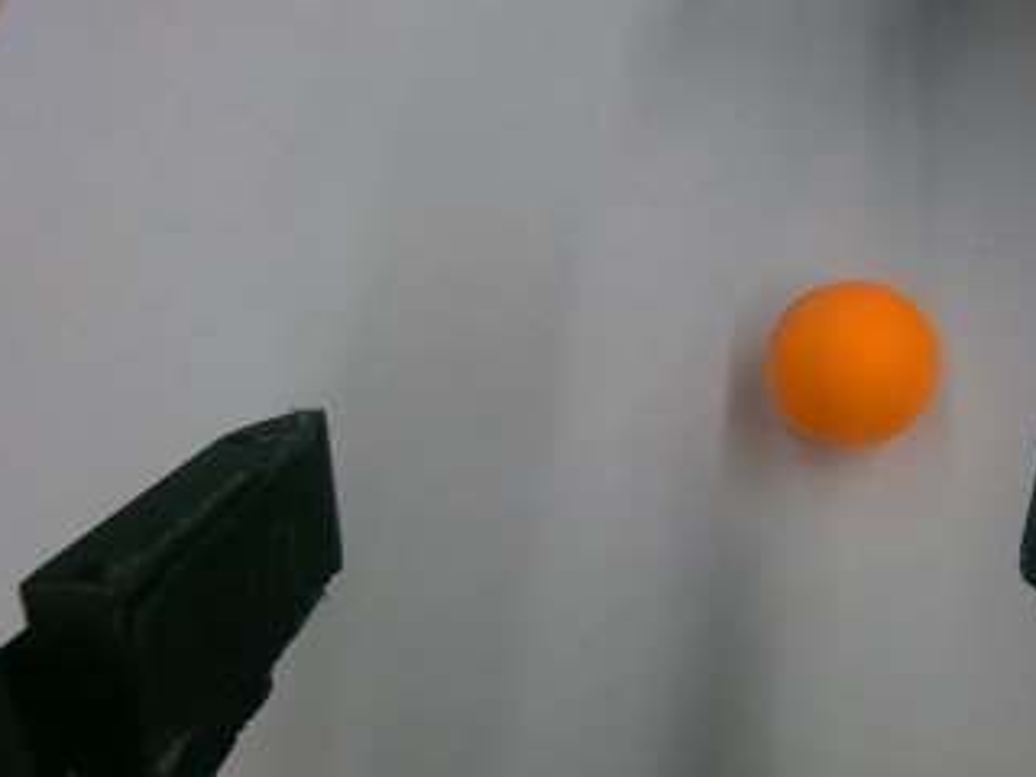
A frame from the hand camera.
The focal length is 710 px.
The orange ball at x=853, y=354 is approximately 38 mm in width.
